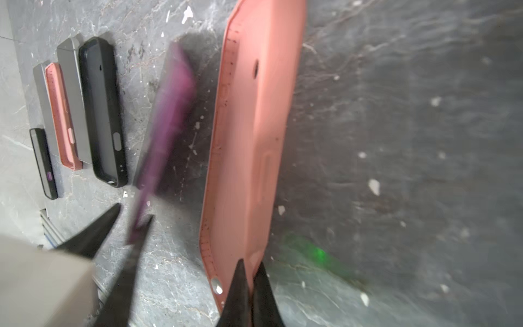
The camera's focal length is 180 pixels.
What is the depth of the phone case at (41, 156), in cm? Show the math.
Actual size ≈ 15.0 cm
Endpoints: (36, 128), (50, 199)
Size in the image = √((50 − 36)² + (199 − 128)²) = 72 px
Depth = focal length × actual size ÷ size in the image = 180 × 15.0 ÷ 72 = 37.5 cm
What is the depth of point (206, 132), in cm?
13.8
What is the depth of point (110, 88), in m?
0.191
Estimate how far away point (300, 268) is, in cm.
11.2
